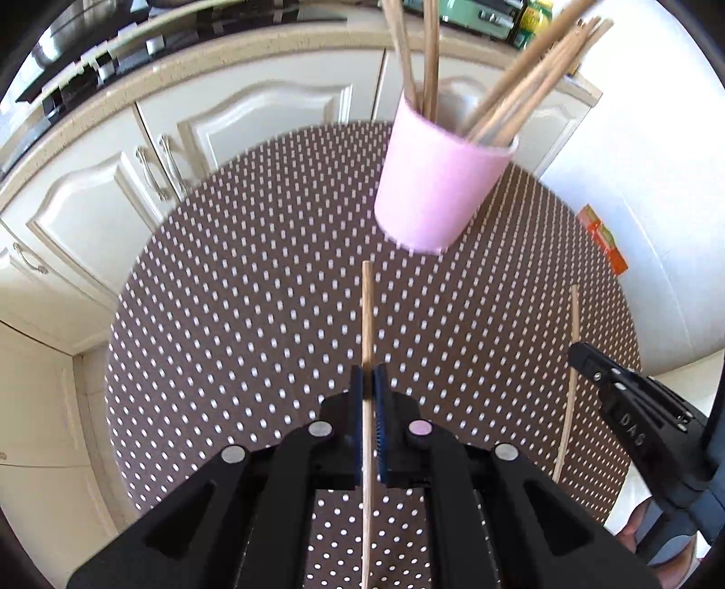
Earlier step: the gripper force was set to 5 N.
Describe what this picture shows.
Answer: A black gripper holds a thin wooden stick above a round, dark table with white dots, where a pink cup full of wooden sticks stands in a kitchen with cream cabinets.
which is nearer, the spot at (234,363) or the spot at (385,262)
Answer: The spot at (234,363) is in front.
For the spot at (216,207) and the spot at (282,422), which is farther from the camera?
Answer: I think the spot at (216,207).
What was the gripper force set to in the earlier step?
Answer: The gripper force was set to 5 N.
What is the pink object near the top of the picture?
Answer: A cup
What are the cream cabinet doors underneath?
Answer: The kitchen countertop
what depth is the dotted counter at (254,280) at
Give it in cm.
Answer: I'd say 21.4 cm.
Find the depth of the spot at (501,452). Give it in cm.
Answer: Maybe 6.5 cm.
